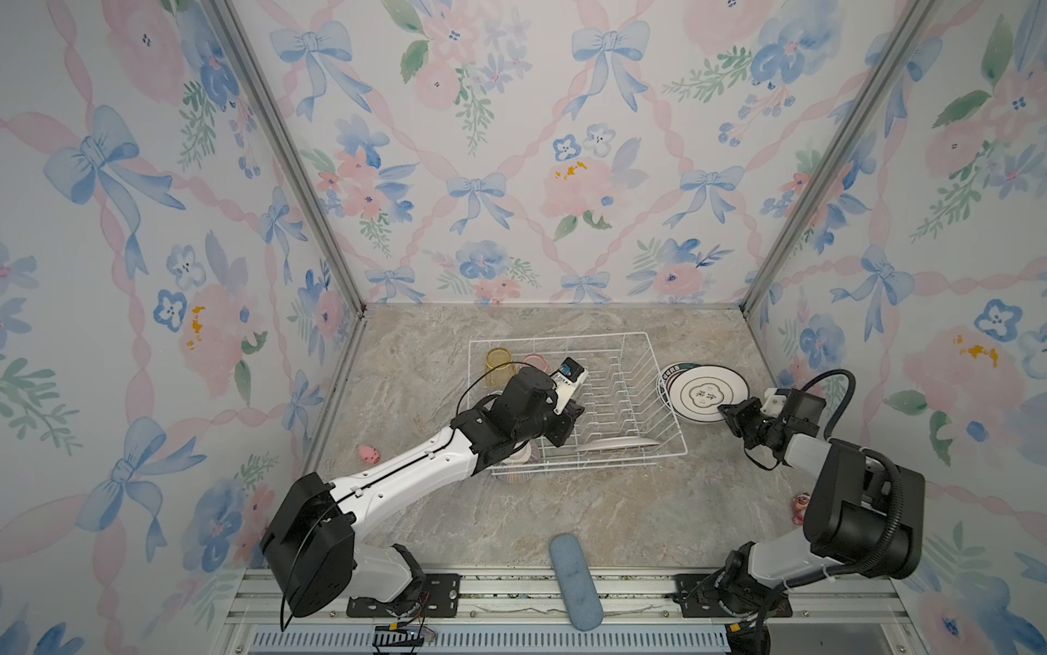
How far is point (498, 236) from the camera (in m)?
1.08
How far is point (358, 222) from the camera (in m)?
1.04
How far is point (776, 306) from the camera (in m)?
1.16
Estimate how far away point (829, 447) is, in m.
0.52
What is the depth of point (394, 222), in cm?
104.9
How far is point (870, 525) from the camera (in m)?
0.46
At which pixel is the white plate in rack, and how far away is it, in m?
(623, 441), 0.818 m
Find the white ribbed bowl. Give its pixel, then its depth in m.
(522, 456), 0.853 m
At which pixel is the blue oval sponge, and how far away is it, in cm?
(570, 566), 76.3 cm
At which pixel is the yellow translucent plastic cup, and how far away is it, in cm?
(498, 357), 98.8 cm
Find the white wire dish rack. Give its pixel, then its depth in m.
(630, 413), 0.980 m
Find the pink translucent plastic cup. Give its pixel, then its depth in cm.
(534, 359), 96.8 cm
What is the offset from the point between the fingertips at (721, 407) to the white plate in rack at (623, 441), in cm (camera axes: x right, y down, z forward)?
-25.8, 5.0, -13.0
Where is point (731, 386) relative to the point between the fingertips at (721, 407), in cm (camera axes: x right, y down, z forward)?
3.7, -4.6, 2.6
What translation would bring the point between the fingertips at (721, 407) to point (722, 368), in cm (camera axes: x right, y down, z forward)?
2.8, -8.8, 5.3
